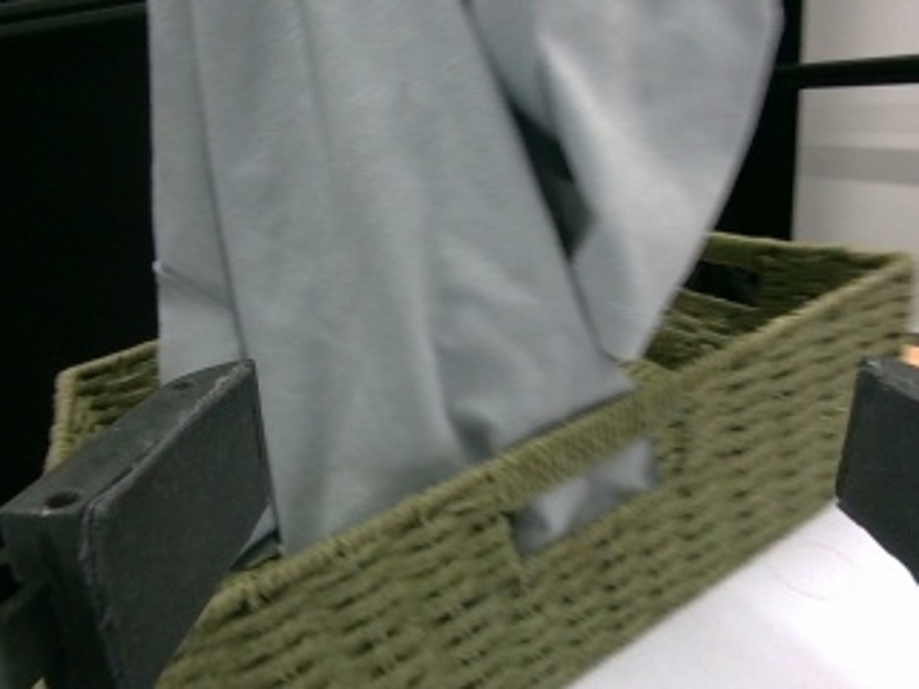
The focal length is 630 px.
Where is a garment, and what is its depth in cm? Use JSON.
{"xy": [366, 265], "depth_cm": 19.3}
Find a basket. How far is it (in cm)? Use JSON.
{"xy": [412, 604], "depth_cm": 20.6}
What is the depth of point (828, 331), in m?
0.272
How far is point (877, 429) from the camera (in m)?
0.089
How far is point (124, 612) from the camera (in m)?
0.063
